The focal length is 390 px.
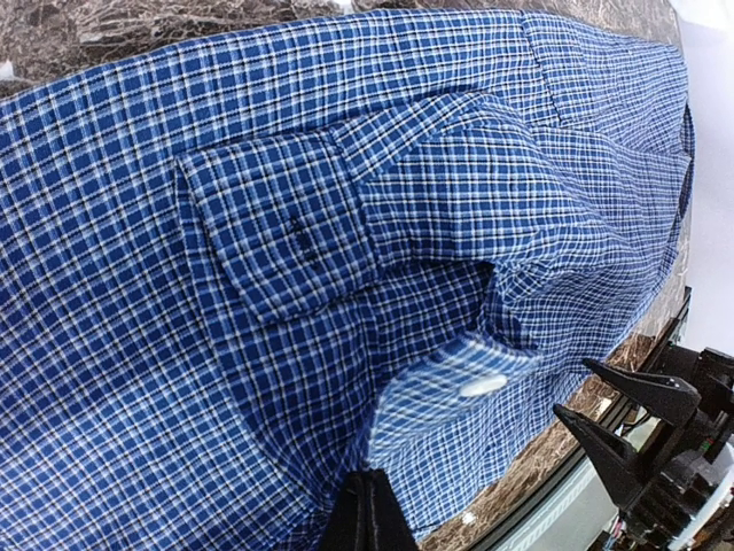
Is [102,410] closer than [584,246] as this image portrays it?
Yes

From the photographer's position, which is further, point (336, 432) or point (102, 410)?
point (336, 432)

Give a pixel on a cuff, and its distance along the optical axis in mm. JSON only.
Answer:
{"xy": [424, 397], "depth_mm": 126}

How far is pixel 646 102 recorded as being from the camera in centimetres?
24.7

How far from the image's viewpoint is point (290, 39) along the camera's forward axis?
0.105 metres

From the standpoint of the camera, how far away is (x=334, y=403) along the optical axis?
0.136m

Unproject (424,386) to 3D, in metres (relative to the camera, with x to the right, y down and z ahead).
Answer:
(0.022, 0.035, 0.122)

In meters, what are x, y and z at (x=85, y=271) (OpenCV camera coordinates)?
(-0.076, -0.002, 0.092)

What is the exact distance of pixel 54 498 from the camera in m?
0.090

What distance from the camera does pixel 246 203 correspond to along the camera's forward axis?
110mm

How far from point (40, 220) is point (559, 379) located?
283 millimetres

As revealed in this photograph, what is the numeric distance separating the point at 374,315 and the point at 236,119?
80 mm

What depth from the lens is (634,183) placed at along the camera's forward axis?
0.766 ft

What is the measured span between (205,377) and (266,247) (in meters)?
0.047

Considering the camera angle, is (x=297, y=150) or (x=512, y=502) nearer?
(x=297, y=150)

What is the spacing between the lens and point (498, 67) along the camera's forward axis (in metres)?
0.157

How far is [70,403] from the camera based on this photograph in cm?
9.5

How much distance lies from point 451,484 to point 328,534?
151mm
